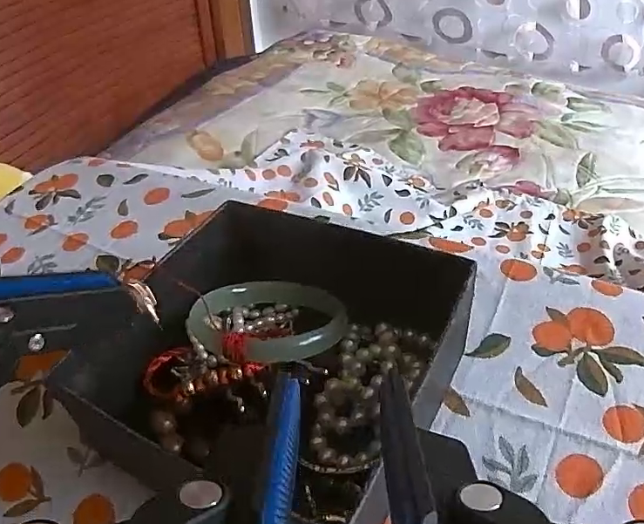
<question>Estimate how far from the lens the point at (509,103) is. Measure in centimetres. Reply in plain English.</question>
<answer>108.2 cm or so.</answer>
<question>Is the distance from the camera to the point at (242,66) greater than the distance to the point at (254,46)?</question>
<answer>No</answer>
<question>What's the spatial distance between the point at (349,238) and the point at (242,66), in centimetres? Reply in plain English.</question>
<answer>Straight line: 113.8 cm.</answer>
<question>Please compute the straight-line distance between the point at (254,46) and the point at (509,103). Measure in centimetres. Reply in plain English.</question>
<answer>Around 155.3 cm, point to point.</answer>
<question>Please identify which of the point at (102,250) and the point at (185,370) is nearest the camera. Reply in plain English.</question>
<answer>Closer: the point at (185,370)</answer>
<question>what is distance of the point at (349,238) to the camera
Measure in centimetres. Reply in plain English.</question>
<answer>Its depth is about 23.5 cm.</answer>
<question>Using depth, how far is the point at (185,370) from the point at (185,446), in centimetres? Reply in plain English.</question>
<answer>About 3.7 cm apart.</answer>
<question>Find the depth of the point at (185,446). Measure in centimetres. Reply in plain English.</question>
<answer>It's roughly 20.9 cm from the lens.</answer>
